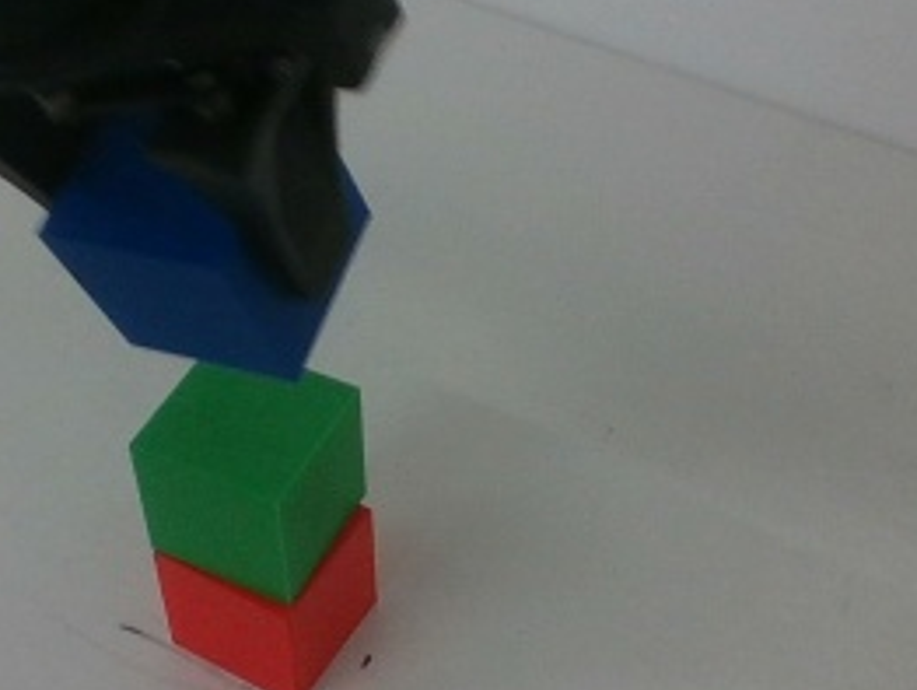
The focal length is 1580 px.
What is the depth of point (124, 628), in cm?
53.3
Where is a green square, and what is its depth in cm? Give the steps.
Position in the image: (250, 443)
Endpoints: (148, 423), (351, 509)
Span in pixels = sqrt((351 - 148)**2 + (509 - 423)**2) = 220 px
Physical span ~ 6.7 cm
Distance from the camera = focal length * physical span / span in pixels = 1580 * 6.7 / 220 = 48.1 cm
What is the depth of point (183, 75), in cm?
30.5
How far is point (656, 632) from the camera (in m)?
0.526
